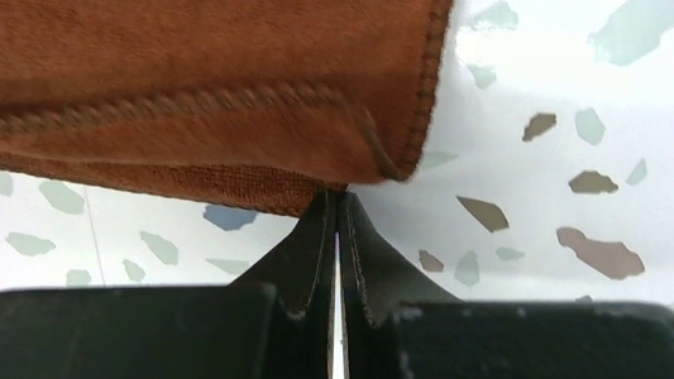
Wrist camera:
The rust-brown towel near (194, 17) lies to the gripper's left.
The gripper's remaining advance to be level with the rust-brown towel is 2.7 cm.
